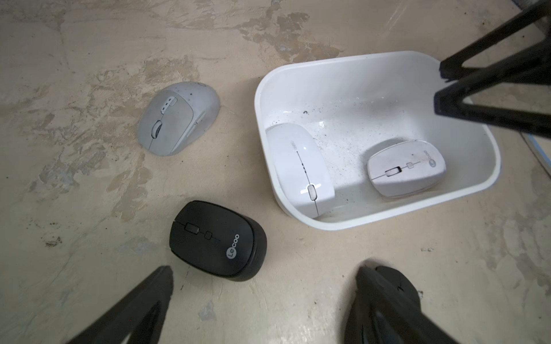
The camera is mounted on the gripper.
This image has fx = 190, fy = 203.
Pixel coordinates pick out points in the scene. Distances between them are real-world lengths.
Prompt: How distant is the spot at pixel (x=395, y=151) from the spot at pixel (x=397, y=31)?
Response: Around 9.4 inches

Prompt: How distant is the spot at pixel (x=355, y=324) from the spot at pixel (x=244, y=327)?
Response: Around 4.3 inches

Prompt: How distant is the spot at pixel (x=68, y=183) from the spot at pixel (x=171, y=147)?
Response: Around 4.6 inches

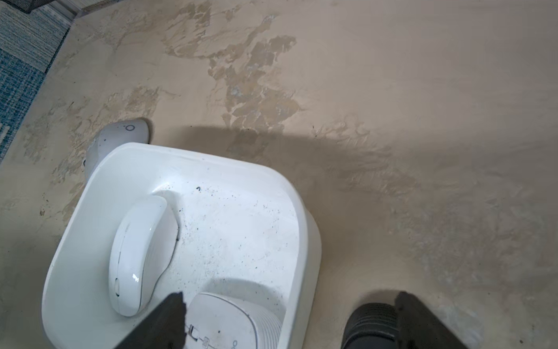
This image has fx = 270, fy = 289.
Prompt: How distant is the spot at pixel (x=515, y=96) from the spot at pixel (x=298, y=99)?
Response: Around 7.1 inches

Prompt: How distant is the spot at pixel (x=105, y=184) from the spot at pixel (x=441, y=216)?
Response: Around 12.4 inches

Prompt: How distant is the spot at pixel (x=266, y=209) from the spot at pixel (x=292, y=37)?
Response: Around 7.5 inches

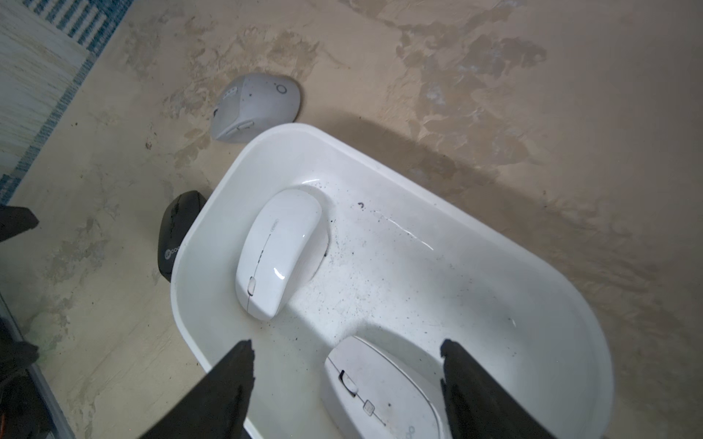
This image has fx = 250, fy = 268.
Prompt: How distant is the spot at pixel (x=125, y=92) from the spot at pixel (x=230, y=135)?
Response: Around 10.5 inches

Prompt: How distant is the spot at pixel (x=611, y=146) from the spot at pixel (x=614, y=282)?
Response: Around 3.6 inches

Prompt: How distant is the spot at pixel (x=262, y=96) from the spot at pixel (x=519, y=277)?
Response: Around 10.2 inches

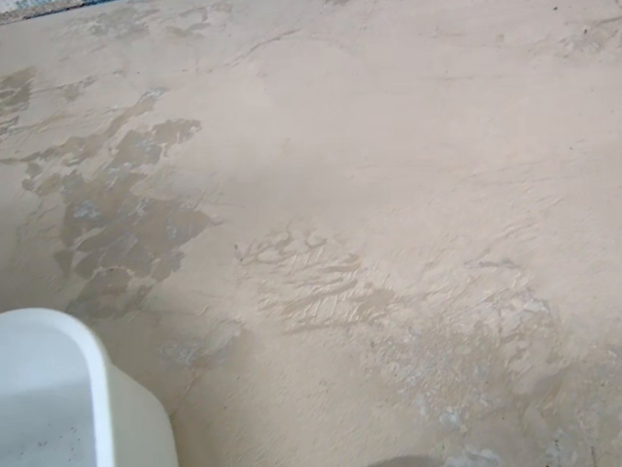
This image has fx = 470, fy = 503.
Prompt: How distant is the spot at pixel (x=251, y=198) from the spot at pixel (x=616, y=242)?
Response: Around 8.4 inches

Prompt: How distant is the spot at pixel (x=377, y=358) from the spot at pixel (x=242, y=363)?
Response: Around 2.8 inches

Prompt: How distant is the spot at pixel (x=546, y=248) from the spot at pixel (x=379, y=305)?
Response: Around 3.6 inches

